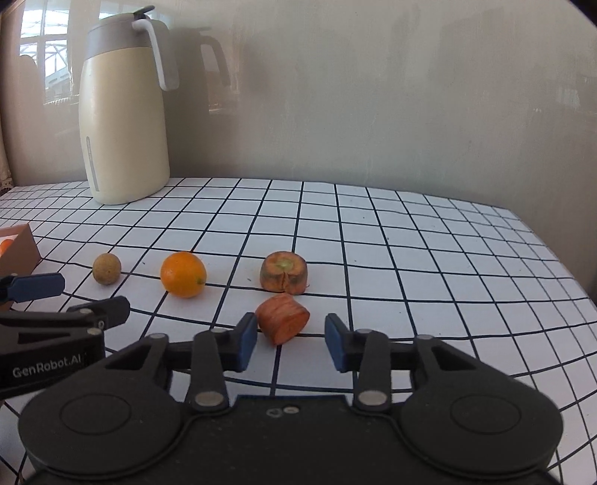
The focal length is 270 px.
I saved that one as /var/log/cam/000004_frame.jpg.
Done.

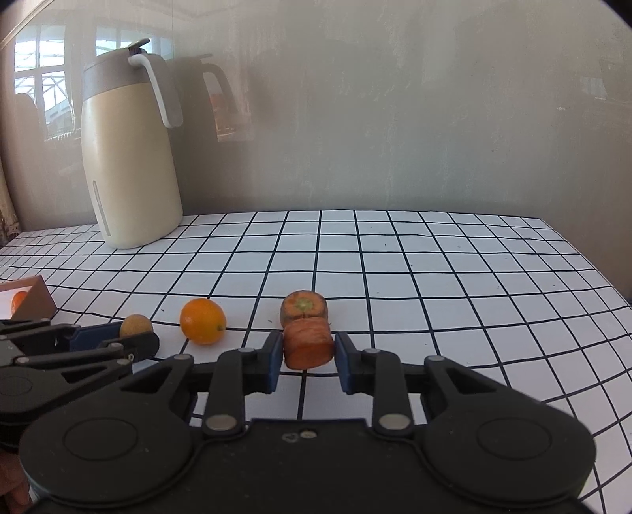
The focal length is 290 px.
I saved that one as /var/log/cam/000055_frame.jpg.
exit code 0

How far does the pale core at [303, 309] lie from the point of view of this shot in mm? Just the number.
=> 206
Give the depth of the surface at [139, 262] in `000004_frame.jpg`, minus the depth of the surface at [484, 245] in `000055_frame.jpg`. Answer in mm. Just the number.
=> -86
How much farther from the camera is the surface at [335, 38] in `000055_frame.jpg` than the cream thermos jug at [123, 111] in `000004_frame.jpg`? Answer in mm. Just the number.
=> 42
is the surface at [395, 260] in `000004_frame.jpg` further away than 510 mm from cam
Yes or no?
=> No.
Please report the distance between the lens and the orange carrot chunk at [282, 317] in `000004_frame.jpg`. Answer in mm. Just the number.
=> 157
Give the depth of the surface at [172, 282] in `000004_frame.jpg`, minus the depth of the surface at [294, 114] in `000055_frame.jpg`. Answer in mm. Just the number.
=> -189
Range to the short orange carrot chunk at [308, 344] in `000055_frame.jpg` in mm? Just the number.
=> 135
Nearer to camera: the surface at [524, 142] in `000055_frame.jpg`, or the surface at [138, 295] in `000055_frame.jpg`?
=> surface at [138, 295] in `000055_frame.jpg`
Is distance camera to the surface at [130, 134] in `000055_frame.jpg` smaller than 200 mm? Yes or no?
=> No.
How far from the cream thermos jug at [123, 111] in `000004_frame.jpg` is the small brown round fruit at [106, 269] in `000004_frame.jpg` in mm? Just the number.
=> 213
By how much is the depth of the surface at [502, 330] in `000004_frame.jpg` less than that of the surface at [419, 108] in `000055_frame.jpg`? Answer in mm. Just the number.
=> 179
